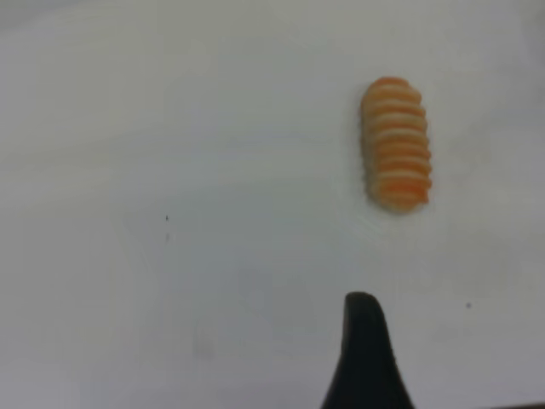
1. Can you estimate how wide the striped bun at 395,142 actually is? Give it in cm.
6.6 cm
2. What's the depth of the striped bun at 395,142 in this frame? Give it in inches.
20.0 in
